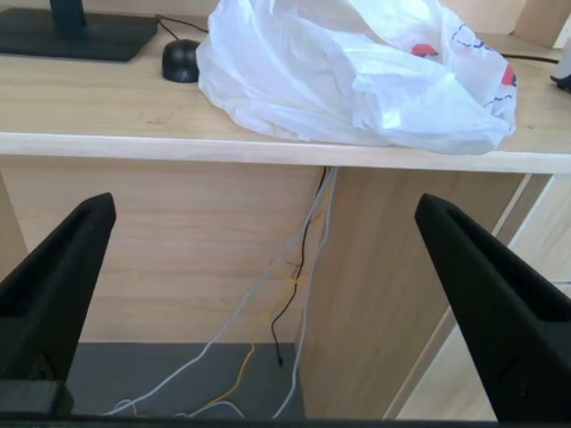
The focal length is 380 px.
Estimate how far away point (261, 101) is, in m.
0.313
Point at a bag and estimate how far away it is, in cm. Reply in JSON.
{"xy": [359, 65], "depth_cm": 21.3}
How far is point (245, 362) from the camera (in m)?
1.144
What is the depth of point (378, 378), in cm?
64.0
